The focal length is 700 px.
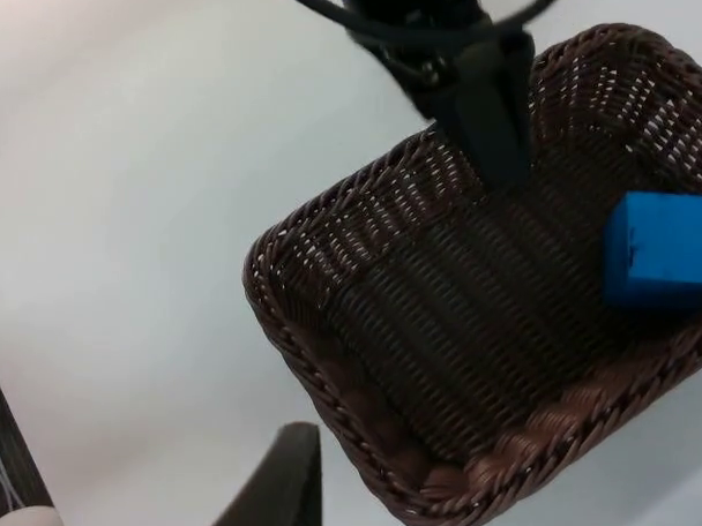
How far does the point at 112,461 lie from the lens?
42.8 centimetres

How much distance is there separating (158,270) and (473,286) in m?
0.21

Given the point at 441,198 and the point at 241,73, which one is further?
the point at 241,73

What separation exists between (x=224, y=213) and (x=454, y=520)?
0.854 ft

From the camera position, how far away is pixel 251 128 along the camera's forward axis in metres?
0.52

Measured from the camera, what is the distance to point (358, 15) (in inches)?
12.55

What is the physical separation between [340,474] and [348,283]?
0.392ft

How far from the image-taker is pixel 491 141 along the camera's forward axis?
33.4 centimetres

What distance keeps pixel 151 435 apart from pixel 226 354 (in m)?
0.07

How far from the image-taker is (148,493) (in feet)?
1.38

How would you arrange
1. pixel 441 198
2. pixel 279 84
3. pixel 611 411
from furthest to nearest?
pixel 279 84 > pixel 441 198 > pixel 611 411

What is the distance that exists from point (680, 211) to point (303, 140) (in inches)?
9.94

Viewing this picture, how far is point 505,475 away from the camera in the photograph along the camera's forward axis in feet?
1.13

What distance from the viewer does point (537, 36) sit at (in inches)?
20.84

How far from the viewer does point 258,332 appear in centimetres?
45.4

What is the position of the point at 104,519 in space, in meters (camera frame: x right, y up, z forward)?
(-0.145, -0.152, 0.414)

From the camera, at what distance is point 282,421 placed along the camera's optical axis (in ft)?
1.41

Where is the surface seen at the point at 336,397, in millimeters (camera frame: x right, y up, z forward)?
(-8, -70, 366)

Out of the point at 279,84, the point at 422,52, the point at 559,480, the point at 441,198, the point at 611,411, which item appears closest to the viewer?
the point at 422,52

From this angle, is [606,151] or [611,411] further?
[606,151]

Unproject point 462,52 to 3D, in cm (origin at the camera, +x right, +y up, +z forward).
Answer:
(4.7, 8.9, 30.2)

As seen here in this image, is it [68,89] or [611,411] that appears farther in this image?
[68,89]

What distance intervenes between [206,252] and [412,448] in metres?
0.19
